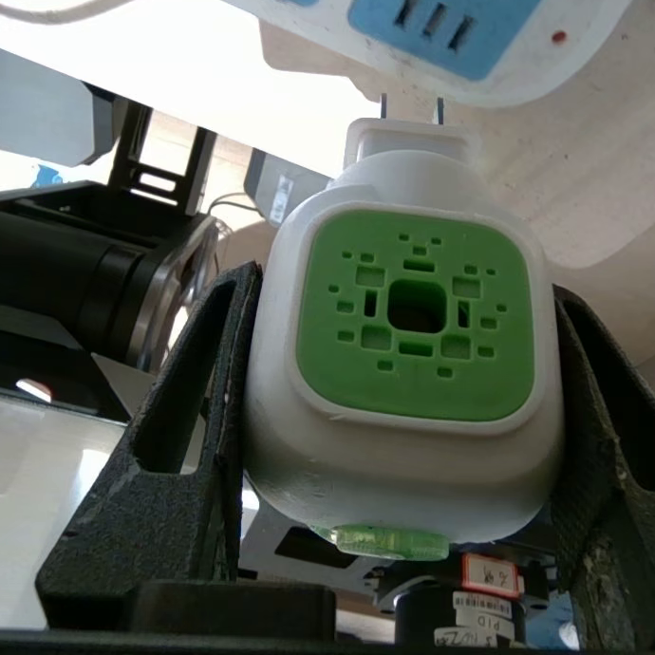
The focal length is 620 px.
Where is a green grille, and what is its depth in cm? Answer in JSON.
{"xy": [416, 302], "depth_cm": 10.7}
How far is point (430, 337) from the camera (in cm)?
10.0
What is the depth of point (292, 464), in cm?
9.6
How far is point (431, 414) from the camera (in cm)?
9.5
